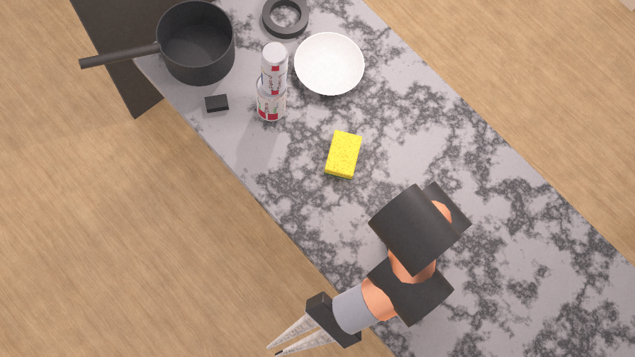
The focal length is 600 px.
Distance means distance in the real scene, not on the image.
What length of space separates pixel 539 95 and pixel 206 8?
1464 mm

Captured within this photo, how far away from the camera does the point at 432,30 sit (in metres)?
2.38

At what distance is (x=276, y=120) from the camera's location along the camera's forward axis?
1.38m

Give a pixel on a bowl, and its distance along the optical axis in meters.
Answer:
(329,63), 1.434 meters

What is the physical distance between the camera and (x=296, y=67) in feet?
4.58

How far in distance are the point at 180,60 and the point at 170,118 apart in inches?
31.98

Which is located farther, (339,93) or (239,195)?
(239,195)

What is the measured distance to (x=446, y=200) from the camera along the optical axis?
1.13 meters

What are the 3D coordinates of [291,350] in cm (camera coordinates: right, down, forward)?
(-4.7, 31.1, 109.4)

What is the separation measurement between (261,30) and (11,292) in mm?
1234

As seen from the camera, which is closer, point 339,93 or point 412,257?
point 412,257

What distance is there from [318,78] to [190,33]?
323mm

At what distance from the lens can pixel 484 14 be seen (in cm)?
242.6

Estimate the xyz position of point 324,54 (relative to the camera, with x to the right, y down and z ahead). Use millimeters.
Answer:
(18, -297, 1440)

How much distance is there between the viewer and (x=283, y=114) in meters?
1.38

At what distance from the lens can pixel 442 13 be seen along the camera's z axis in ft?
7.91

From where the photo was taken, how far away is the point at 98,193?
2085 mm

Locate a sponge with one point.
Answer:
(343, 154)

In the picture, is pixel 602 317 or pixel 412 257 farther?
pixel 602 317

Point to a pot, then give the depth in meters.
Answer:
(186, 44), 1.421 meters
